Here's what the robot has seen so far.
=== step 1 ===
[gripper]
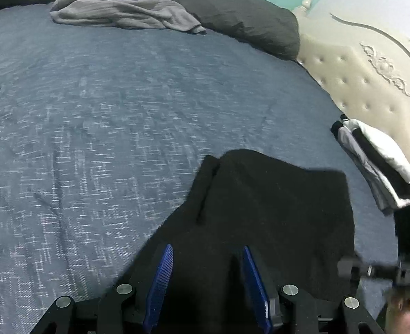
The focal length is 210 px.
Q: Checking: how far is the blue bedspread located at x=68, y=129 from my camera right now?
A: Around 21.1 centimeters.
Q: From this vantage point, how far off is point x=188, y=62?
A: About 47.3 centimeters from the camera.
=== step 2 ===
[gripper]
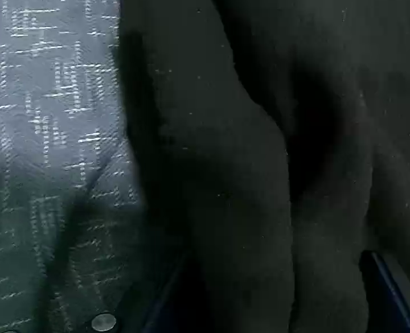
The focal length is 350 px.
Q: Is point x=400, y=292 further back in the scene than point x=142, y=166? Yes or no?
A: No
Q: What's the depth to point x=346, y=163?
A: The camera is 9.2 centimeters from point x=346, y=163.
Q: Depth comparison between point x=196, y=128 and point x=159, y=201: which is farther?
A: Point x=159, y=201 is further away.
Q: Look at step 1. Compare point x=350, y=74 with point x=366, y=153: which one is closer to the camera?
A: It looks like point x=366, y=153 is nearer.
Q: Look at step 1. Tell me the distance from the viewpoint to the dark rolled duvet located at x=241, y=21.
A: Roughly 82.0 centimeters.
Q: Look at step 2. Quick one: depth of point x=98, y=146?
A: I'd estimate 11.9 centimeters.
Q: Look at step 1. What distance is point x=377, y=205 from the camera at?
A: Point x=377, y=205 sits about 51.8 centimeters away.
